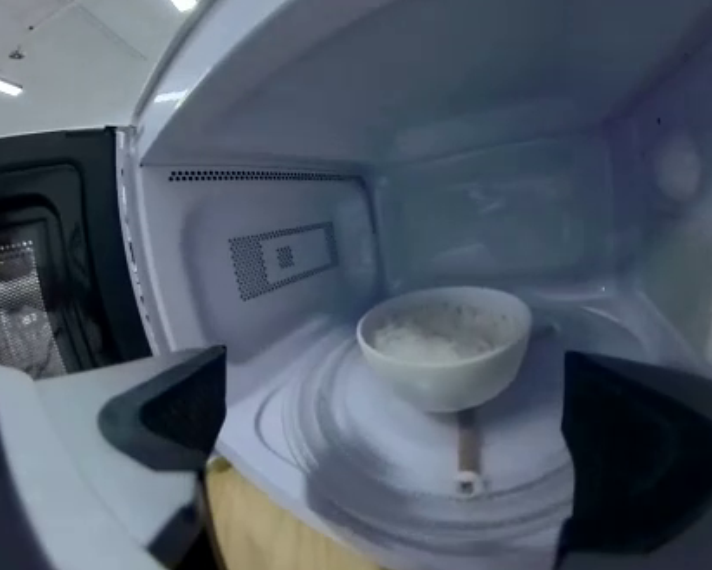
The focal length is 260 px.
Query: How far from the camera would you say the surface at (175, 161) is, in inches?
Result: 5.7 inches.
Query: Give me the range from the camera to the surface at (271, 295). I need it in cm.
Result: 23.7 centimetres.
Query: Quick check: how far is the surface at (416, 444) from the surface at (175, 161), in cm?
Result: 22.3 centimetres.
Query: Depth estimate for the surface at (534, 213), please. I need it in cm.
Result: 24.3 centimetres.
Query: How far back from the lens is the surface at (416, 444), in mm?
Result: 135 millimetres.
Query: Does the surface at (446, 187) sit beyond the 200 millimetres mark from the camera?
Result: Yes.
